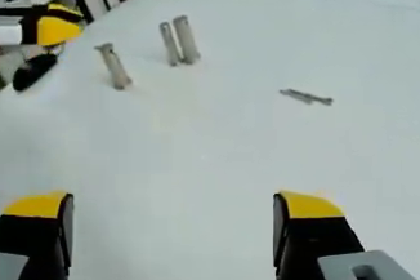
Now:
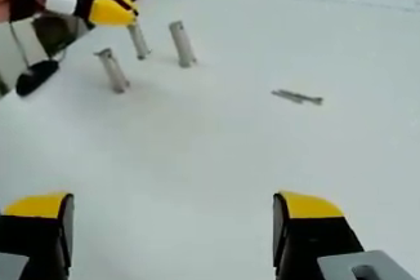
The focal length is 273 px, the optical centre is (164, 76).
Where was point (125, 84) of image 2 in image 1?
[126, 80]
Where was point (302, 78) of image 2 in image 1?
[308, 76]
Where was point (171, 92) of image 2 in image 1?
[174, 89]
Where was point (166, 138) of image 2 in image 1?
[170, 137]
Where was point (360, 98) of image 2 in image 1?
[367, 99]
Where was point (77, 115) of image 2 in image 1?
[77, 111]
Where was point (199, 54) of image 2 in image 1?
[202, 50]
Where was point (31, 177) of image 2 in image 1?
[29, 176]
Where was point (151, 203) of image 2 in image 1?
[154, 205]
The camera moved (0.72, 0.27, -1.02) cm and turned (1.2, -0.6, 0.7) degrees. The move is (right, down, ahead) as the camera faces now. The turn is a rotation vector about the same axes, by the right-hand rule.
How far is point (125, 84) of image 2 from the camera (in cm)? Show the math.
Match in image 1: (126, 80)
Lens distortion: small
Corrected for the turn = (126, 80) rotated by (-1.2, 0.6, -0.7) degrees = (129, 86)
Shift in x = 129 - 125 = 4 px, too small to triangulate
Estimated depth ≈ 39.4 cm
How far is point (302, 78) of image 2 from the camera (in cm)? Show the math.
Match in image 1: (308, 76)
Lens distortion: too large to triangulate
Estimated depth ≈ 29.0 cm
